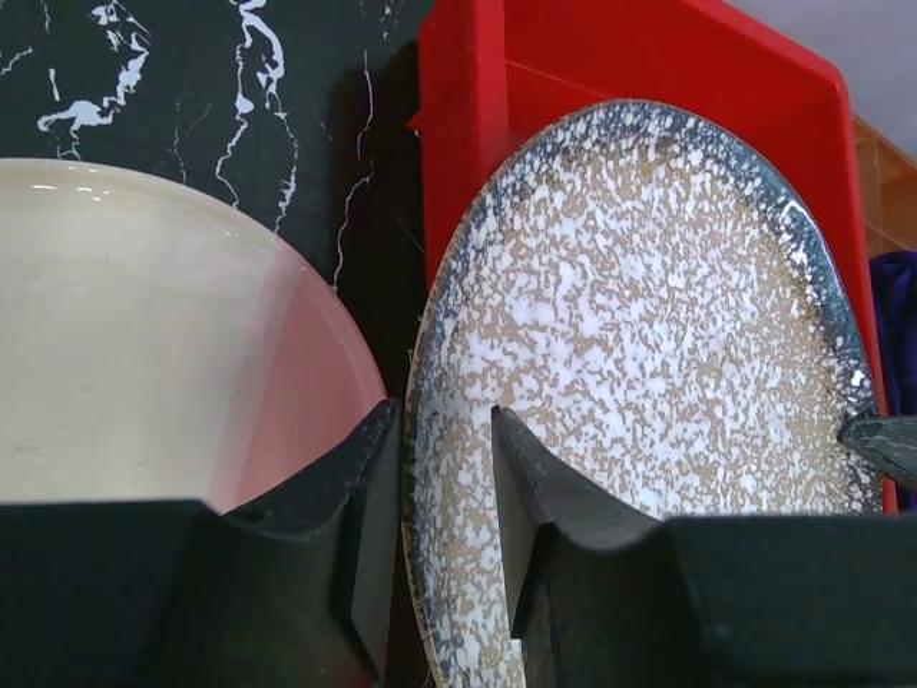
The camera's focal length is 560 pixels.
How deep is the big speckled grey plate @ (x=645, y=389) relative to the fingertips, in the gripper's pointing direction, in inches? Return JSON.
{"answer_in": 1.8}
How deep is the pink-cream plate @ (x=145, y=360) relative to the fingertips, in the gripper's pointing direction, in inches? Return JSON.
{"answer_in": 1.6}
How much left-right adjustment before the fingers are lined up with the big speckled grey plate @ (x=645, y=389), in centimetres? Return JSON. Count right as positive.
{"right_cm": 7.2}
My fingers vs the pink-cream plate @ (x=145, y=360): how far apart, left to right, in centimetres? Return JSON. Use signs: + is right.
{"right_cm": -11.0}
